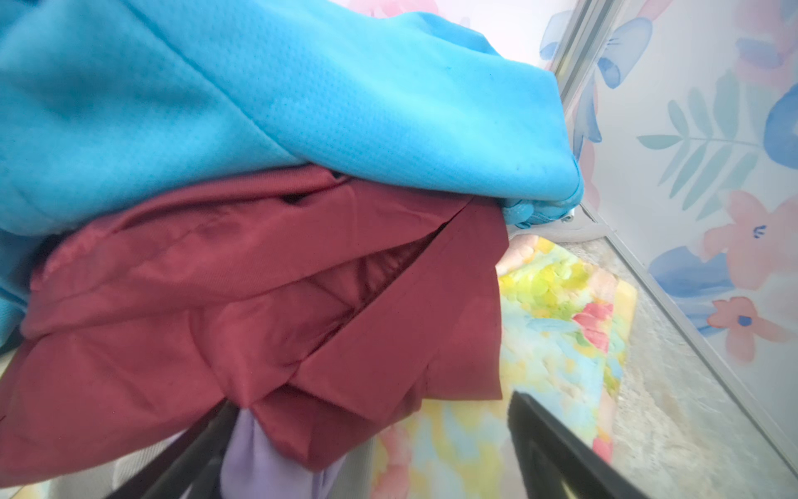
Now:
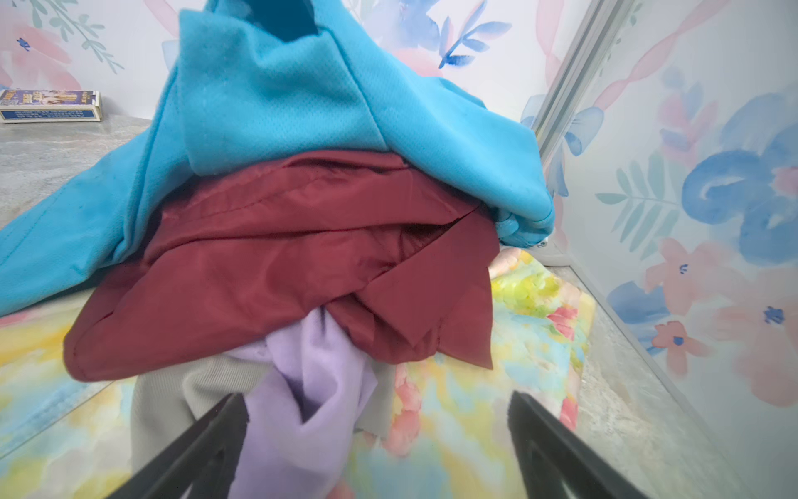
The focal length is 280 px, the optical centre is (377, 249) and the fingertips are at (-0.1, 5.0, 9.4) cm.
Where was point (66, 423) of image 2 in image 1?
out of view
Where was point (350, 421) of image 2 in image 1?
out of view
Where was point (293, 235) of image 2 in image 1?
[191, 308]
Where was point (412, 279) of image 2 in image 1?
[374, 334]
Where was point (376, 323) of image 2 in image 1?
[322, 410]
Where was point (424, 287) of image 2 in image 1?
[393, 340]
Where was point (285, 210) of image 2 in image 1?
[144, 291]
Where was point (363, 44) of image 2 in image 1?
out of view
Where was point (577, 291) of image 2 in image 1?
[613, 279]
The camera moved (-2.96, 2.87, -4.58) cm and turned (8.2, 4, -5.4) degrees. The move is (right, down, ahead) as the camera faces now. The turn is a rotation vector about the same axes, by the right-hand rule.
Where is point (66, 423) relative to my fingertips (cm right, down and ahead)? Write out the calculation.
In image 1: out of view, so can't triangulate
Estimated depth ≈ 12.5 cm
Right of the camera ≈ -14.0 cm
Down from the camera ≈ 7.3 cm
Offset = (right, down, depth) − fingertips = (-14.0, 7.3, 12.5) − (-0.1, 5.0, 9.4) = (-13.9, 2.3, 3.1) cm
Between the fingers? no
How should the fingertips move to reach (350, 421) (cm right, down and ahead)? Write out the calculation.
In image 1: out of view, so can't triangulate
Estimated depth ≈ 10.6 cm
Right of the camera ≈ -1.0 cm
Down from the camera ≈ 6.1 cm
Offset = (right, down, depth) − fingertips = (-1.0, 6.1, 10.6) − (-0.1, 5.0, 9.4) = (-0.9, 1.1, 1.2) cm
Between the fingers? maybe
